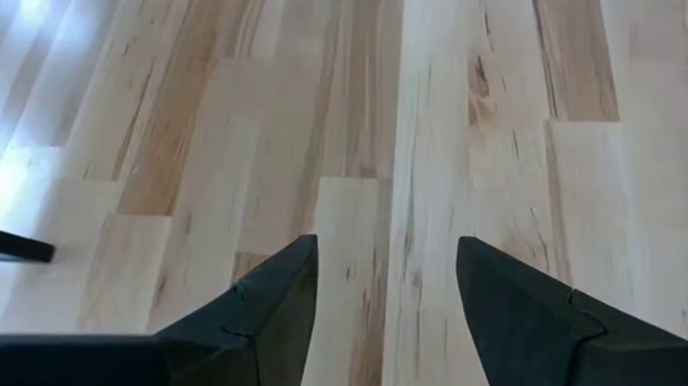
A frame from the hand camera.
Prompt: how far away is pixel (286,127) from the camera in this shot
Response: 27.3 centimetres

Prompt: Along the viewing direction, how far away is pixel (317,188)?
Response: 25.5 centimetres

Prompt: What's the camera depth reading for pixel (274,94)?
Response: 28.3 centimetres

